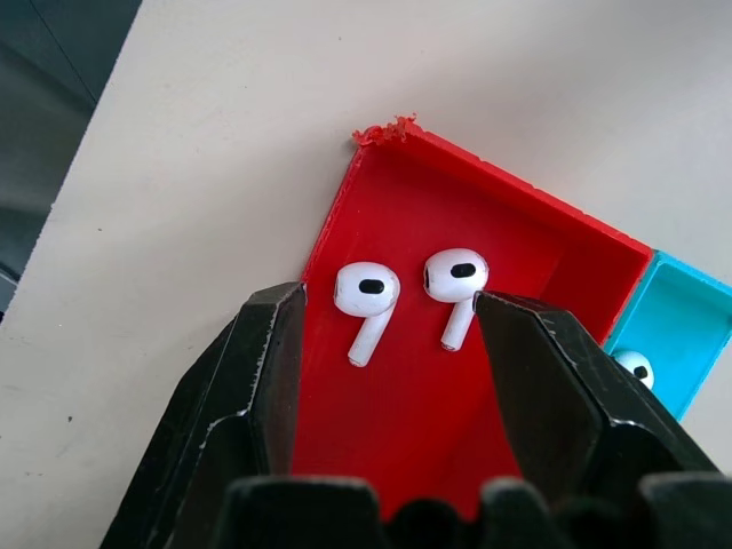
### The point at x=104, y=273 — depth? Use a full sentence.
The distance from the camera to the point at x=104, y=273 comes out to 12.0cm.

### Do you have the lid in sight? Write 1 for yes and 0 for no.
0

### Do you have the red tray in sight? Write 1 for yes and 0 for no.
1

